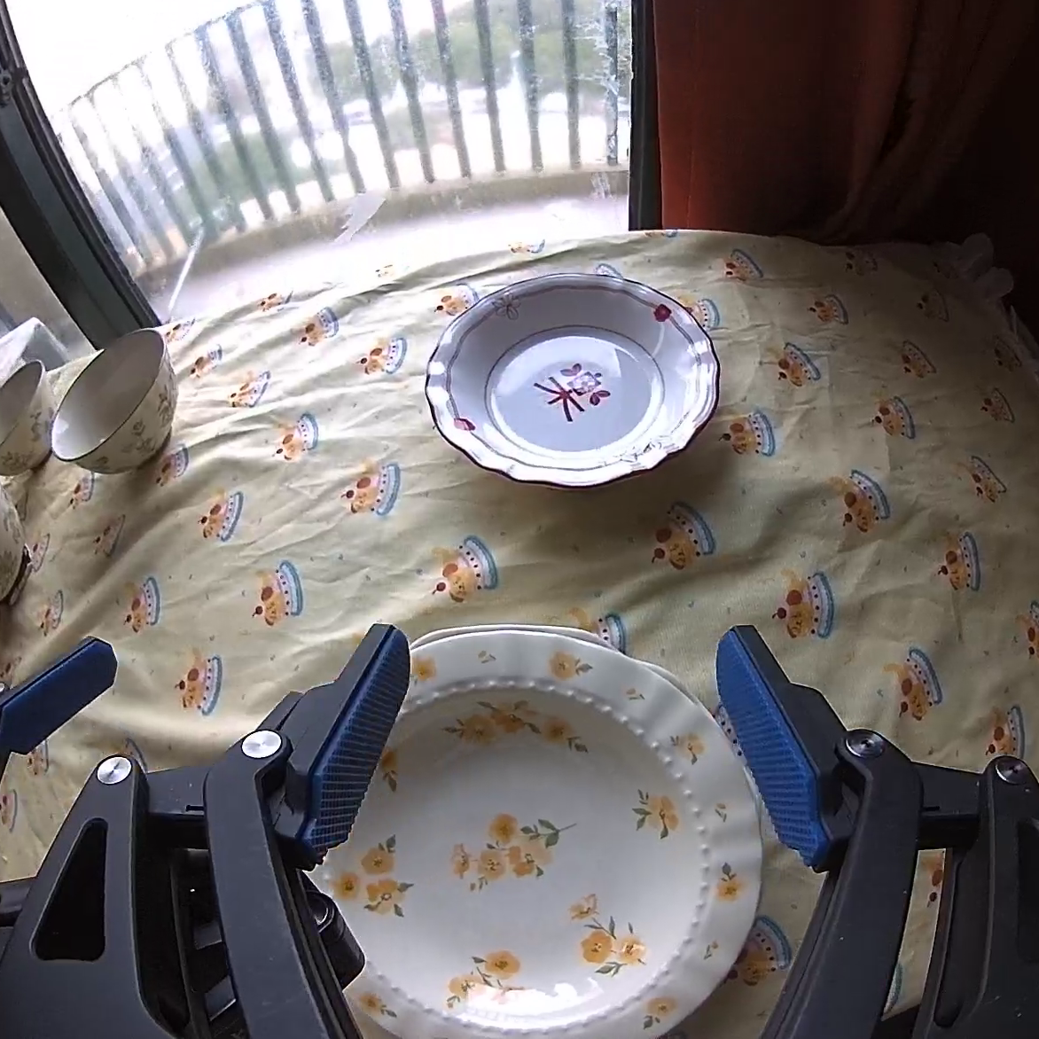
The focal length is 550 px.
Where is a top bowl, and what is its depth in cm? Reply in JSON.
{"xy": [115, 412], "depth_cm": 34.2}
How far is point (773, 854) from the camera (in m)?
0.210
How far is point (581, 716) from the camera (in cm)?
21.8
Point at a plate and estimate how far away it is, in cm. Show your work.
Pixel: (564, 380)
Endpoints: (427, 373), (717, 387)
Size in the image = sqrt((717 - 427)^2 + (387 - 373)^2) = 290 px
Real size ≈ 17.9 cm
Distance from the camera = focal length * real size / size in the image = 550 * 17.9 / 290 = 33.9 cm
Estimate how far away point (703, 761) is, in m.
0.201
